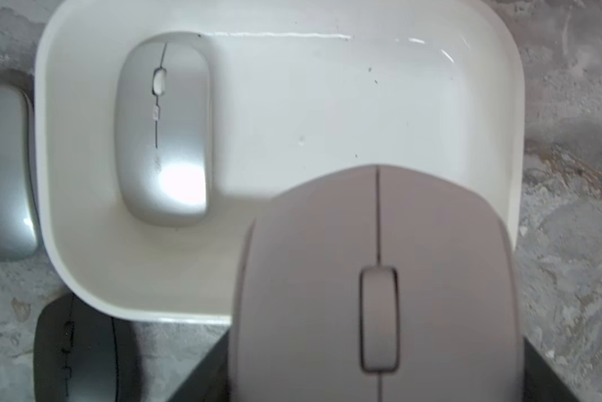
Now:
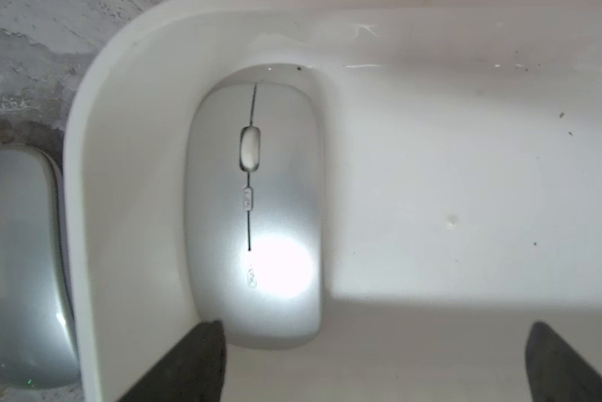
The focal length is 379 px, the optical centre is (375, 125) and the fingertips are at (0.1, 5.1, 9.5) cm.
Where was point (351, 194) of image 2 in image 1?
[233, 122]
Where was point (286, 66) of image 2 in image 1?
[189, 33]
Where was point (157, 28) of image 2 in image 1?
out of view
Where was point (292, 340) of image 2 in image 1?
[187, 217]
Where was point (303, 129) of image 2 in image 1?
[196, 71]
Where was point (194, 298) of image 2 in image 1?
[119, 183]
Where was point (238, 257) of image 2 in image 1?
[149, 154]
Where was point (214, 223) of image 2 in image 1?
[135, 133]
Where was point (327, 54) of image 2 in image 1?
[216, 25]
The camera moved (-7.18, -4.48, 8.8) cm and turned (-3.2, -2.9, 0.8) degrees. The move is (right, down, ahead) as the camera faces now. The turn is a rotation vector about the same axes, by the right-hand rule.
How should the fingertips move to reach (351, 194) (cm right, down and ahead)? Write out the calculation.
In image 1: (233, 122)
Lens distortion: small
Corrected for the turn = (233, 122) rotated by (3.2, 2.9, -0.8) degrees = (254, 103)
Shift in x = 254 − 351 = -97 px
Pixels from centre = 254 − 375 = -121 px
Depth = (focal length × move right − pixels from centre × move ahead) ÷ shift = (379 × (-7.18) − (-121) × 8.8) ÷ (-97) = (-2721.22 − (-1064.8)) ÷ (-97) = -1656.42 ÷ (-97) = 17.1 cm
Right of the camera ≈ -1.1 cm
Down from the camera ≈ 2.9 cm
From the fingertips = (right, down, depth) − fingertips = (-1.1, 2.9, 17.1) − (0.1, 5.1, 9.5) = (-1.2, -2.2, 7.6) cm
If I closed now, would that point be between the fingertips? no
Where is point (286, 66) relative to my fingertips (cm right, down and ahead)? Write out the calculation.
In image 1: (189, 33)
Lens distortion: small
Corrected for the turn = (189, 33) rotated by (3.2, 2.9, -0.8) degrees = (208, 15)
Shift in x = 208 − 286 = -78 px
Pixels from centre = 208 − 375 = -167 px
Depth = (focal length × move right − pixels from centre × move ahead) ÷ shift = (379 × (-7.18) − (-167) × 8.8) ÷ (-78) = (-2721.22 − (-1469.6)) ÷ (-78) = -1251.62 ÷ (-78) = 16.0 cm
Right of the camera ≈ -3.8 cm
Down from the camera ≈ -2.3 cm
From the fingertips = (right, down, depth) − fingertips = (-3.8, -2.3, 16.0) − (0.1, 5.1, 9.5) = (-3.9, -7.4, 6.5) cm
If I closed now, would that point be between the fingertips? no
